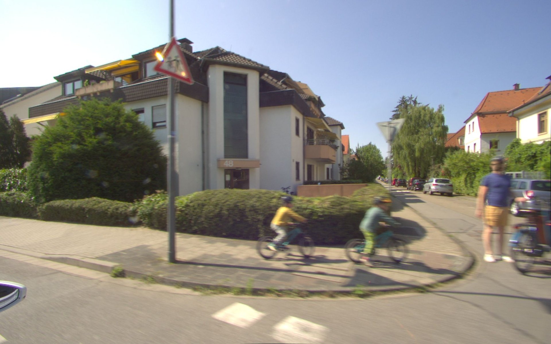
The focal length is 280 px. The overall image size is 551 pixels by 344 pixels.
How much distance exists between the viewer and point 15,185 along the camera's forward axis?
12681mm

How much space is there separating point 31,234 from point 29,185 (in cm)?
382

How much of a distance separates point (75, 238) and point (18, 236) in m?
2.04

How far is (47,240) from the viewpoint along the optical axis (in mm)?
7260

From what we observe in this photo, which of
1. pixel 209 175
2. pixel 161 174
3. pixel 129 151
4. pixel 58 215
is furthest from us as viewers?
pixel 209 175

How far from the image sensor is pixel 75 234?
7.82 m

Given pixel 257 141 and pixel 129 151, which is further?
pixel 257 141

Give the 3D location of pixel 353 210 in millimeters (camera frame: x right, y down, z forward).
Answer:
(1623, 676, 5883)

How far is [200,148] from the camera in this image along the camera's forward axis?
16.1 m

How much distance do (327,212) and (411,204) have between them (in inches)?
519

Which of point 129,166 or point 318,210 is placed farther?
point 129,166

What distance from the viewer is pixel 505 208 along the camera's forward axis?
5.14 meters

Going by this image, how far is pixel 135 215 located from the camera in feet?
28.9

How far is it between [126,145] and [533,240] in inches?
489

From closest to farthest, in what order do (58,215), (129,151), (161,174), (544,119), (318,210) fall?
(318,210) → (58,215) → (129,151) → (161,174) → (544,119)

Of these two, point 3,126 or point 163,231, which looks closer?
point 163,231

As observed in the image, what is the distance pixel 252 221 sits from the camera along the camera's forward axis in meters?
6.41

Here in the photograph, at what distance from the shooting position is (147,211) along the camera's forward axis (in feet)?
26.3

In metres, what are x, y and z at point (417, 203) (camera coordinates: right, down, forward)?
(9.03, 1.61, 17.97)

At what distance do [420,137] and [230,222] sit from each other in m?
45.6

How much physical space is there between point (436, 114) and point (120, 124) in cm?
4948

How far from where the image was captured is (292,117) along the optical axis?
17372 mm

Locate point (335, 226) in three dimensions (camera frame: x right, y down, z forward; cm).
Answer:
(124, 98, 588)
